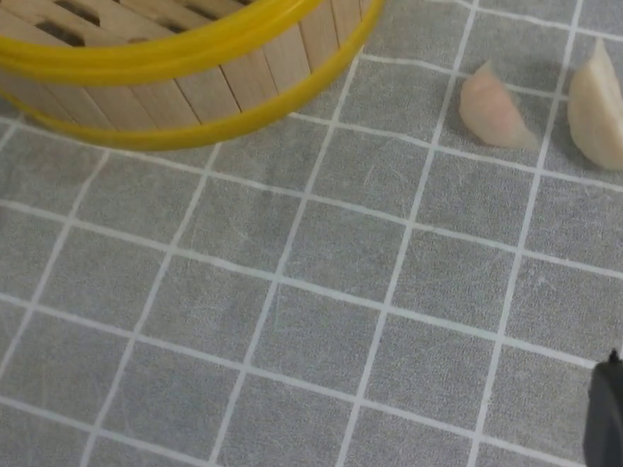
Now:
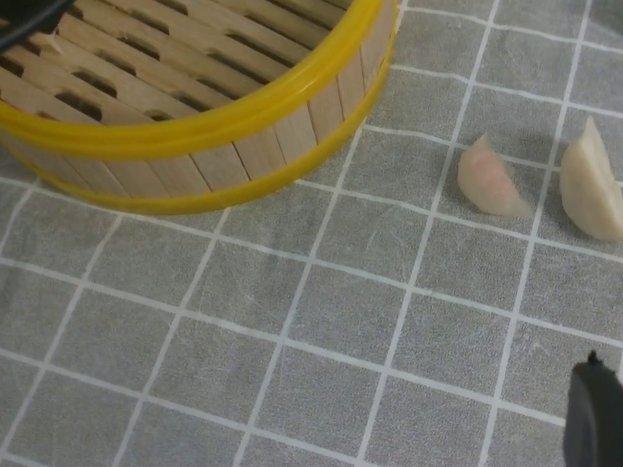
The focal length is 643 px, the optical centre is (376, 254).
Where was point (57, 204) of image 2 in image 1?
[41, 141]
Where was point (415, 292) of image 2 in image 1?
[416, 227]
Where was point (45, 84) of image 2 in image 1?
[24, 12]
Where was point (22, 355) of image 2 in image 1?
[8, 295]
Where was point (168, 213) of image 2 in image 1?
[156, 149]
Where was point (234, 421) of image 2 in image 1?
[229, 360]
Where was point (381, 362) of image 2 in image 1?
[381, 299]
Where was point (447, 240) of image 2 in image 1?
[448, 174]
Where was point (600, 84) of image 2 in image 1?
[611, 8]
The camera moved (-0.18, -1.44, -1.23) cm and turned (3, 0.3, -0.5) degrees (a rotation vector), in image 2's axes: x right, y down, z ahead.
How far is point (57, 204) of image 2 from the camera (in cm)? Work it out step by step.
Same point in image 1: (41, 141)
Lens distortion: small
Without the rotation = (41, 141) rotated by (-3, -0.3, 0.5) degrees = (40, 172)
Parallax in y = 172 - 204 = -32 px
Pixels from centre = 172 - 254 = -82 px
Depth = (focal length * move down - pixels from centre * move ahead) / parallax = (643 * (-1.44) - (-82) * (-1.23)) / (-32) = (-925.92 - 100.86) / (-32) = -1026.78 / (-32) = 32.1 cm
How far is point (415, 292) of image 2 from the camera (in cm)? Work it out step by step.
Same point in image 1: (416, 227)
Lens distortion: small
Without the rotation = (416, 227) rotated by (-3, -0.3, 0.5) degrees = (413, 261)
Parallax in y = 261 - 292 = -31 px
Pixels from centre = 261 - 254 = 7 px
Depth = (focal length * move down - pixels from centre * move ahead) / parallax = (643 * (-1.44) - 7 * (-1.23)) / (-31) = (-925.92 - (-8.61)) / (-31) = -917.31 / (-31) = 29.6 cm
